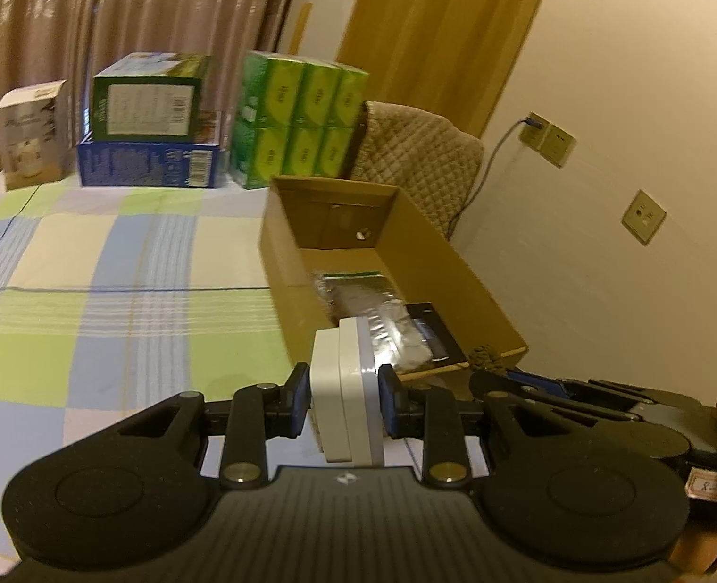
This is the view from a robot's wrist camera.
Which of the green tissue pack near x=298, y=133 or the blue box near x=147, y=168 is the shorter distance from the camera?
The blue box
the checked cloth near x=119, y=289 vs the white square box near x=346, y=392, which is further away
The checked cloth
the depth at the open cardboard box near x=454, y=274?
Roughly 45.3 cm
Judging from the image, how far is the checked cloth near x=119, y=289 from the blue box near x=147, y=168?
Roughly 27.3 cm
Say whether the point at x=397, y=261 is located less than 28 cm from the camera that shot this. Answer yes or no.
No
